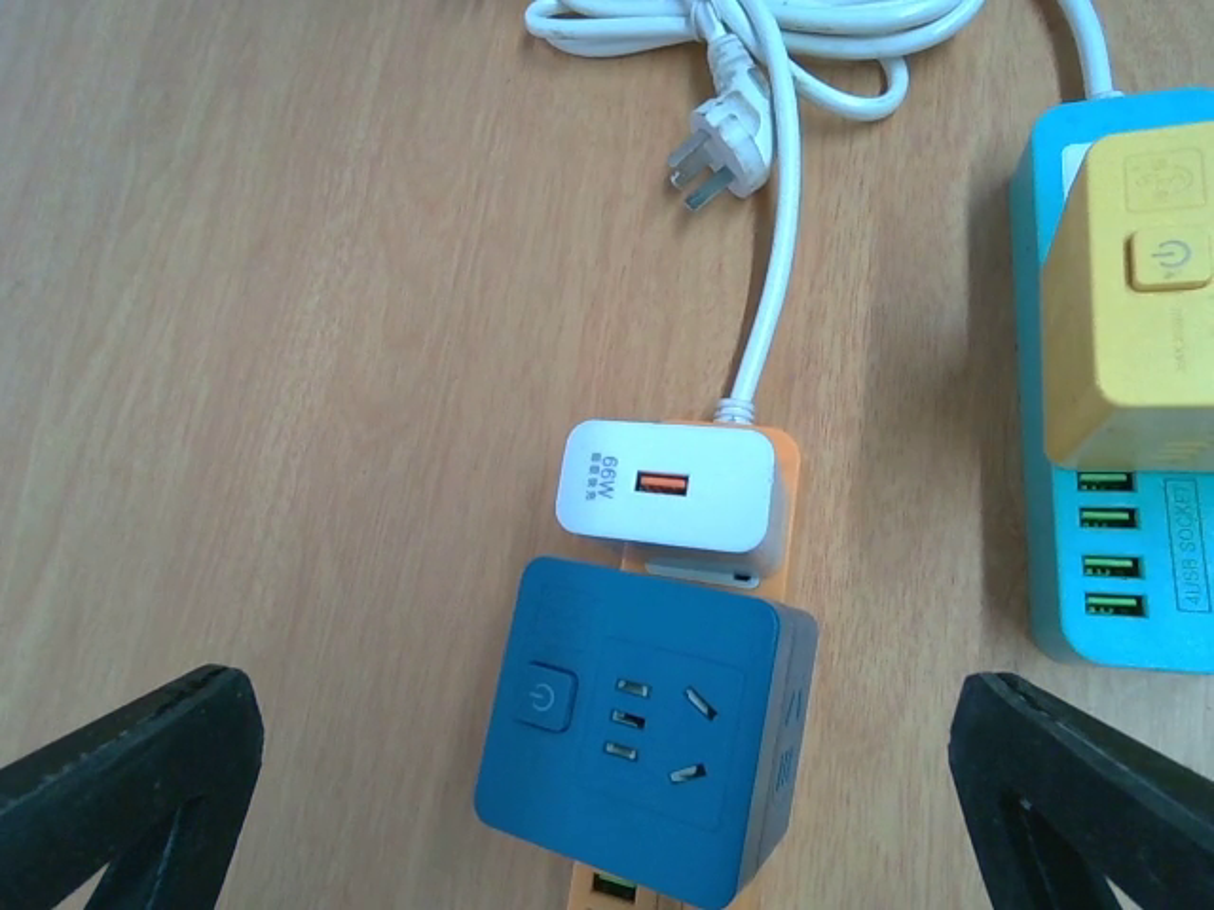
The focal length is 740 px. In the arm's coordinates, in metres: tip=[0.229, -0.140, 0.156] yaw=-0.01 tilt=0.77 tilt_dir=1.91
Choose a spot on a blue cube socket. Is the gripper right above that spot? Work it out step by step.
Blue cube socket: pixel (645, 730)
Where the gripper would land: (698, 690)
Offset right in the picture ≈ -0.011 m
Offset up in the picture ≈ -0.008 m
Picture right, in the arm's axes = (cos(yaw), sin(yaw)) = (cos(-0.01), sin(-0.01)) = (1.000, -0.010)
Picture up, in the arm's axes = (-sin(yaw), cos(yaw)) = (0.010, 1.000)
Move = offset right · picture right + offset up · picture up = -0.011 · (1.000, -0.010) + (-0.008) · (0.010, 1.000) = (-0.011, -0.008) m
Goal = tip + move = (0.229, -0.140) + (-0.011, -0.008) = (0.218, -0.148) m
Distance to move = √((-0.011)² + (-0.008)²) = 0.014 m
Lined up (within 0.02 m)? 0.014 < 0.02, so yes
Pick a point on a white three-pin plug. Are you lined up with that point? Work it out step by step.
White three-pin plug: pixel (717, 162)
Where the gripper would land: (698, 690)
Offset right in the picture ≈ -0.005 m (measured in the arm's xy plane; from this camera angle, the point appears right of the landing spot)
Offset up in the picture ≈ 0.173 m
Picture right, in the arm's axes = (cos(yaw), sin(yaw)) = (cos(-0.01), sin(-0.01)) = (1.000, -0.010)
Picture up, in the arm's axes = (-sin(yaw), cos(yaw)) = (0.010, 1.000)
Move = offset right · picture right + offset up · picture up = -0.005 · (1.000, -0.010) + 0.173 · (0.010, 1.000) = (-0.003, 0.173) m
Goal = tip + move = (0.229, -0.140) + (-0.003, 0.173) = (0.226, 0.033) m
Distance to move = √((-0.003)² + 0.173²) = 0.173 m
Lined up (within 0.02 m)? 0.173 ≥ 0.02, so no
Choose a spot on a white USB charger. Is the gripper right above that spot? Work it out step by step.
White USB charger: pixel (670, 484)
Where the gripper would land: (698, 690)
Offset right in the picture ≈ -0.008 m
Offset up in the picture ≈ 0.045 m
Picture right, in the arm's axes = (cos(yaw), sin(yaw)) = (cos(-0.01), sin(-0.01)) = (1.000, -0.010)
Picture up, in the arm's axes = (-sin(yaw), cos(yaw)) = (0.010, 1.000)
Move = offset right · picture right + offset up · picture up = -0.008 · (1.000, -0.010) + 0.045 · (0.010, 1.000) = (-0.008, 0.045) m
Goal = tip + move = (0.229, -0.140) + (-0.008, 0.045) = (0.221, -0.095) m
Distance to move = √((-0.008)² + 0.045²) = 0.046 m
Lined up (within 0.02 m)? 0.046 ≥ 0.02, so no
